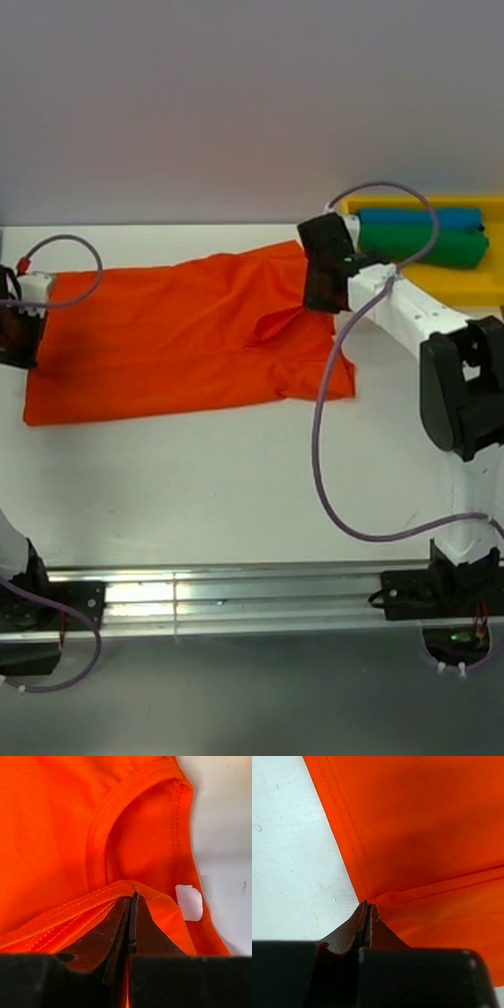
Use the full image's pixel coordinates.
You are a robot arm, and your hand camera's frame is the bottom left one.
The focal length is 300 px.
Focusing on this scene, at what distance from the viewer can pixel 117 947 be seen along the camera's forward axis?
0.086 meters

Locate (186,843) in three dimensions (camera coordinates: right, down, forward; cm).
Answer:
(4.4, -2.8, 21.6)

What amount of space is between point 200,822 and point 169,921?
0.239 feet

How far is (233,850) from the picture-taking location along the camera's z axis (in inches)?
8.30

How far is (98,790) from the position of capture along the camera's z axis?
190 mm

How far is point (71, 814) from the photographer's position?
21.2 centimetres

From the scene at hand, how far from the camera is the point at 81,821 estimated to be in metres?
0.208

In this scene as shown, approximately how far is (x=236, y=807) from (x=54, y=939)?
0.159 metres

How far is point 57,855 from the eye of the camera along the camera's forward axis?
226 millimetres

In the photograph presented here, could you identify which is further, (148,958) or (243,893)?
(243,893)

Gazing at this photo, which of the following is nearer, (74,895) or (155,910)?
(155,910)

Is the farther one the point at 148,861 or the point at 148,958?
the point at 148,861

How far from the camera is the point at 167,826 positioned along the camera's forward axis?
8.50 inches

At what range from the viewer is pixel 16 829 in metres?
0.228

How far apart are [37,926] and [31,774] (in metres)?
0.109

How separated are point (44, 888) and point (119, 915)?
0.137 meters

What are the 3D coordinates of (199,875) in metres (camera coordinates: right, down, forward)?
(0.054, -0.005, 0.220)
